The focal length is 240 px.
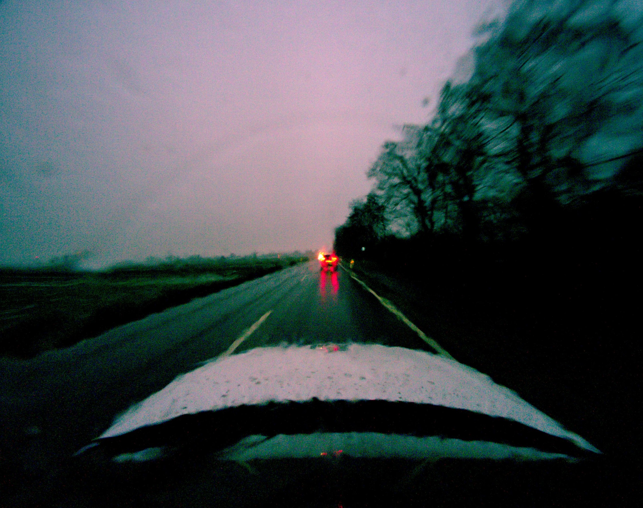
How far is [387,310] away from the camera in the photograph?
662 centimetres

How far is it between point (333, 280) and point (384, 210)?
30.6 ft

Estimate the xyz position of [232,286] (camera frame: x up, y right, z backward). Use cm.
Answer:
(-195, -547, -1413)

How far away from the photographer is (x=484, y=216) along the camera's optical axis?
823 centimetres

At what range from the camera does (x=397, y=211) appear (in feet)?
98.4

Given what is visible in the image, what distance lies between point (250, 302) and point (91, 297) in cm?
2331

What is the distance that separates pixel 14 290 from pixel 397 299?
161 feet

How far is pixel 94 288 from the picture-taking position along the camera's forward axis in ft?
94.9

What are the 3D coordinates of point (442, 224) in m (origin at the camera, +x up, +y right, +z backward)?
(1.54, 6.46, -13.34)

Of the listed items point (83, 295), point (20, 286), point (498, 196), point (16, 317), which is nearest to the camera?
point (498, 196)

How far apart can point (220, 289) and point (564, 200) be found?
13839mm

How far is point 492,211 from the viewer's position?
7872 millimetres

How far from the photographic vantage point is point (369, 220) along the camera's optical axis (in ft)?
158

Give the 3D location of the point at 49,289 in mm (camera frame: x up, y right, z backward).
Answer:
(-4694, -35555, -30909)

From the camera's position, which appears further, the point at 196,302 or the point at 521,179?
the point at 196,302

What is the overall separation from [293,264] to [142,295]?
26.8m

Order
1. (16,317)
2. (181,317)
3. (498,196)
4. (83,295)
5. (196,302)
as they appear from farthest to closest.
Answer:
(83,295), (16,317), (196,302), (498,196), (181,317)

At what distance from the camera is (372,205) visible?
29.0 m

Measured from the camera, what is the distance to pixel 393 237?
25053 millimetres

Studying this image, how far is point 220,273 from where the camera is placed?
124 feet

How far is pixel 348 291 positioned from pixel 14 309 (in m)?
24.4

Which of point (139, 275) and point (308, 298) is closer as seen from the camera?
point (308, 298)

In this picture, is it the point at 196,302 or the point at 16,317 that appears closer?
the point at 196,302
